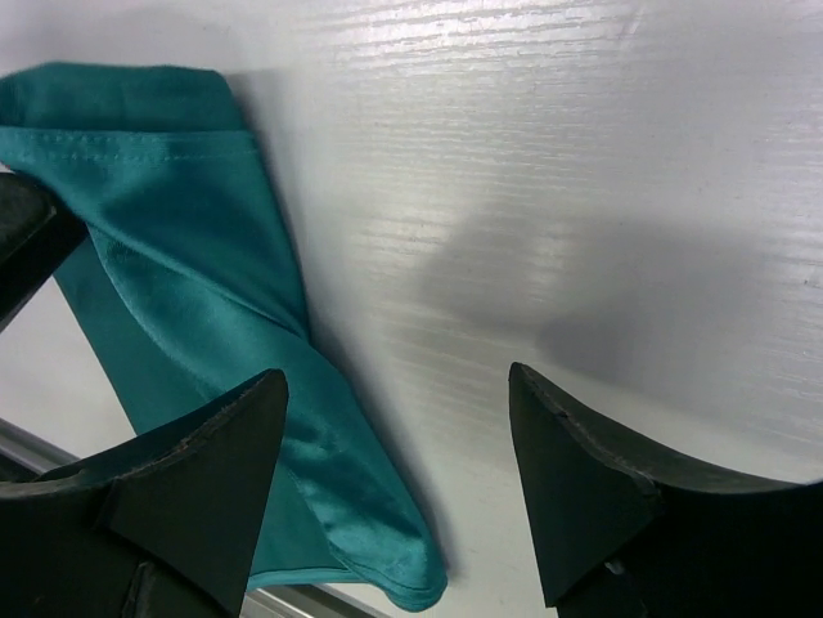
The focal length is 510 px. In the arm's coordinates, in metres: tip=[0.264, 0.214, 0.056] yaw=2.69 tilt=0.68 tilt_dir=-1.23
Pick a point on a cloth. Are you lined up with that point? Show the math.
Cloth: pixel (181, 286)
Where the gripper would land if lowered vertically: (445, 335)
Gap right in the picture ≈ -0.086 m
Gap up in the picture ≈ 0.015 m
Picture right, in the arm's axes = (cos(yaw), sin(yaw)) = (cos(2.69), sin(2.69)) = (-0.900, 0.436)
Picture up, in the arm's axes = (-sin(yaw), cos(yaw)) = (-0.436, -0.900)
Move = gap right × picture right + gap up × picture up = -0.086 × (-0.900, 0.436) + 0.015 × (-0.436, -0.900) = (0.071, -0.051) m
New position = tip + move = (0.264, 0.214) + (0.071, -0.051) = (0.335, 0.163) m
Length of the move = √(0.071² + (-0.051)²) = 0.087 m
Lined up (within 0.02 m)? 0.087 ≥ 0.02, so no
